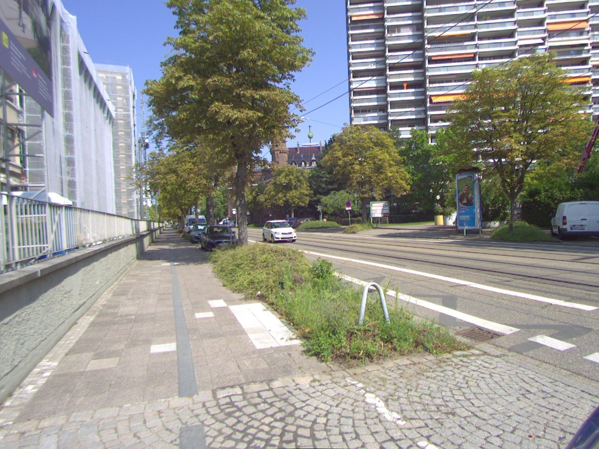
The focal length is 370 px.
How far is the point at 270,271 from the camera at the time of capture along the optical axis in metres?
7.88

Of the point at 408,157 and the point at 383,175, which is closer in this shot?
the point at 383,175

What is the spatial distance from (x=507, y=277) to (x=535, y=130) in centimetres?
1864

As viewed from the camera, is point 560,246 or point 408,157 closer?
point 560,246

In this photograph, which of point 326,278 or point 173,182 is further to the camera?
point 173,182

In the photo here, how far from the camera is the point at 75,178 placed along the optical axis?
35607 millimetres

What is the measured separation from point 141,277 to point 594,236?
19226mm

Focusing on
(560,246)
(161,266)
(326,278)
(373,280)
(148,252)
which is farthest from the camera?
(148,252)

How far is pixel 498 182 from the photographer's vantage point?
1050 inches

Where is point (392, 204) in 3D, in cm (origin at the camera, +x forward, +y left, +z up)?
(5267, -1333, 273)

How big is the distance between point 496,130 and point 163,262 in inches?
740

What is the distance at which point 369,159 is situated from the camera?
35.8 metres

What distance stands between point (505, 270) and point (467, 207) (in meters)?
16.5

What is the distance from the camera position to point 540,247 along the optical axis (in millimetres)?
13194

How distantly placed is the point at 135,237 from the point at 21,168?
2065 centimetres

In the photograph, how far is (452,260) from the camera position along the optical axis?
1090 centimetres

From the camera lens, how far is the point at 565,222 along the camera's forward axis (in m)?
16.6

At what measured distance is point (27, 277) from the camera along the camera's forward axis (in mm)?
3707

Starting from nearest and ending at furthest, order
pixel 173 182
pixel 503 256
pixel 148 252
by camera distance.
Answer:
pixel 503 256 < pixel 148 252 < pixel 173 182

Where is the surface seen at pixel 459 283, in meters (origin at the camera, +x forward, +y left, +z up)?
(7.77, -3.39, -1.21)

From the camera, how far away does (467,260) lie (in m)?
10.8

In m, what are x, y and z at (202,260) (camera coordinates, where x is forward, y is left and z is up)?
(13.65, 3.50, -1.28)

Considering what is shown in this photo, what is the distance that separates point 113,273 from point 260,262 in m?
3.77
